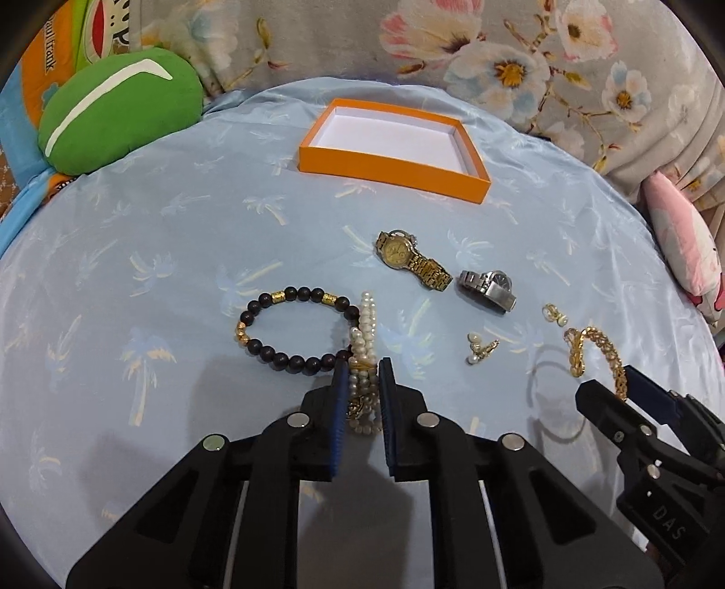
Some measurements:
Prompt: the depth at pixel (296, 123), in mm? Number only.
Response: 361

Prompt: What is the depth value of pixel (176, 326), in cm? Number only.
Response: 13.5

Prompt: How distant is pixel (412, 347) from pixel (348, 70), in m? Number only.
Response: 0.524

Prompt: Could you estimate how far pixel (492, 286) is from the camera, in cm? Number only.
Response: 17.1

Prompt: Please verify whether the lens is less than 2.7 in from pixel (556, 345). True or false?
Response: False.

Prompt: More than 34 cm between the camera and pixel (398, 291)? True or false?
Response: False.

